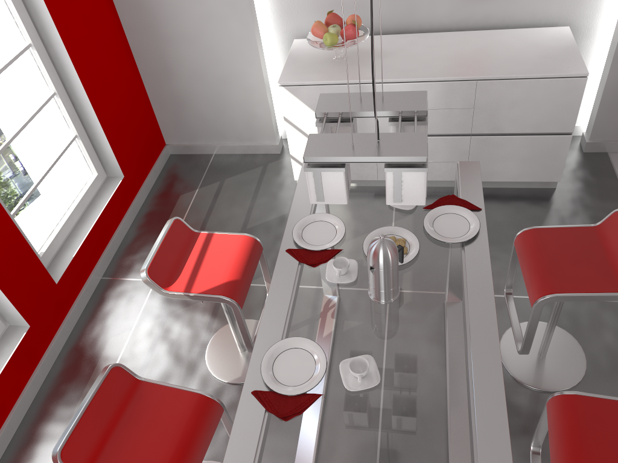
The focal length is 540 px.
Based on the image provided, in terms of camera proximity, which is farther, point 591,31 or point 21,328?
point 591,31

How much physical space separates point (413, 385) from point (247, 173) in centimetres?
282

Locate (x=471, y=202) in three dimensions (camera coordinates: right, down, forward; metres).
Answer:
(0.66, -0.12, 2.19)

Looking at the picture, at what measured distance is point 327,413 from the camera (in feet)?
5.27

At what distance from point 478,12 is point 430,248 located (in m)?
2.21

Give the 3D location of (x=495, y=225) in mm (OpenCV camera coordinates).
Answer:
(1208, -41, 3461)

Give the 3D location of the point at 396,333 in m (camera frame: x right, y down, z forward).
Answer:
(0.29, 0.34, 1.78)

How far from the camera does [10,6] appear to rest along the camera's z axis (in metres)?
2.89

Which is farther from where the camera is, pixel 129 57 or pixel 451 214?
pixel 129 57

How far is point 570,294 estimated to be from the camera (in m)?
2.12

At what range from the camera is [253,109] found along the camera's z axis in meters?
4.08

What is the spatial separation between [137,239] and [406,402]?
2.69 meters

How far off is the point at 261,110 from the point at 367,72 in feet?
3.48

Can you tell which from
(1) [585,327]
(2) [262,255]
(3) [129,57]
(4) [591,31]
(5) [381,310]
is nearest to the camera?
(5) [381,310]

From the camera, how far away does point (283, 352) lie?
178 cm

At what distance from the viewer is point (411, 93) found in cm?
146

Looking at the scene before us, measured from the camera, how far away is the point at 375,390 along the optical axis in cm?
164

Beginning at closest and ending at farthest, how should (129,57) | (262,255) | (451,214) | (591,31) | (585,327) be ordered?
(451,214) < (262,255) < (585,327) < (591,31) < (129,57)

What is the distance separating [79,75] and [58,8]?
0.38m

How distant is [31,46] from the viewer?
3050 millimetres

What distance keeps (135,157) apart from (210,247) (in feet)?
5.75

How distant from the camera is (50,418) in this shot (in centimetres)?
284
